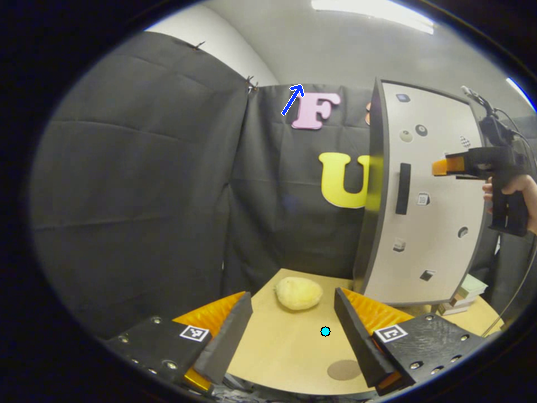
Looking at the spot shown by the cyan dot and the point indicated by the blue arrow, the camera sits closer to the spot shown by the cyan dot.
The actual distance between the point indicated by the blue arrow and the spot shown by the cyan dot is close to one thousand five hundred thirty millimetres.
